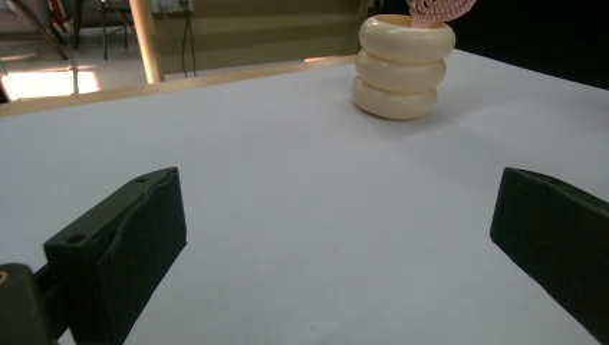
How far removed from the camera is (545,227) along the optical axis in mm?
78

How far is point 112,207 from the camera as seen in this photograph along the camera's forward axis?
0.067 m

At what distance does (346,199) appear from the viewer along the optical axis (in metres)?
0.244

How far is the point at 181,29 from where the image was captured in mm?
1392

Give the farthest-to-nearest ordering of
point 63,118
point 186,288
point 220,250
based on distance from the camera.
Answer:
point 63,118, point 220,250, point 186,288

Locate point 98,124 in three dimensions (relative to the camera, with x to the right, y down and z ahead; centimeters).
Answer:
(-21.0, -4.9, 31.5)

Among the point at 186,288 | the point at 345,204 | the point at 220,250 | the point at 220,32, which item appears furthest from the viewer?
the point at 220,32

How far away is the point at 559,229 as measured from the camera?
74 millimetres

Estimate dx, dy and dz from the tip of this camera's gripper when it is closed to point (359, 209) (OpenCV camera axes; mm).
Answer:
(31, 25, 123)

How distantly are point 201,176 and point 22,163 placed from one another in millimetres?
147

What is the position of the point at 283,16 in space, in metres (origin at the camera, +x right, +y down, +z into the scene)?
(-0.106, -0.786, 1.563)

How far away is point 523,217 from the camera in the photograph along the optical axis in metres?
0.084

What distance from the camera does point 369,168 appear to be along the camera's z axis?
279mm

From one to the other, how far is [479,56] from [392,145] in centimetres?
44.4

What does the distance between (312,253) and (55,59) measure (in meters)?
3.370

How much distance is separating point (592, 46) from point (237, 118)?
0.761 metres

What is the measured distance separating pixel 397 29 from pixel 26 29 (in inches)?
129.29

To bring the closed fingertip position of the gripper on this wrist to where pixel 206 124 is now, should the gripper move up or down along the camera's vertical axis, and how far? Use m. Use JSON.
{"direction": "up", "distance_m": 0.053}

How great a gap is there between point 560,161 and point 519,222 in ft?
0.976

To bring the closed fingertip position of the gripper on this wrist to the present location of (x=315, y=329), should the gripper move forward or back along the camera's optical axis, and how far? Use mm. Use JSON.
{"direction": "forward", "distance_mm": 47}

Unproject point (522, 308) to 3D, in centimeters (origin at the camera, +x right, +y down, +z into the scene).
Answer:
(12.3, 7.6, 17.4)

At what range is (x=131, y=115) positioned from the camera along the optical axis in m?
0.335

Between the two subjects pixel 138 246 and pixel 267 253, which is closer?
pixel 138 246

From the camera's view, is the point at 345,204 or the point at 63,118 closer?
the point at 345,204

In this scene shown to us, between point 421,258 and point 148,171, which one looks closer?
point 421,258

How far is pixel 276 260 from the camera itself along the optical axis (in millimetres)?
192

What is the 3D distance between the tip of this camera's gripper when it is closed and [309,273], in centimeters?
9.5
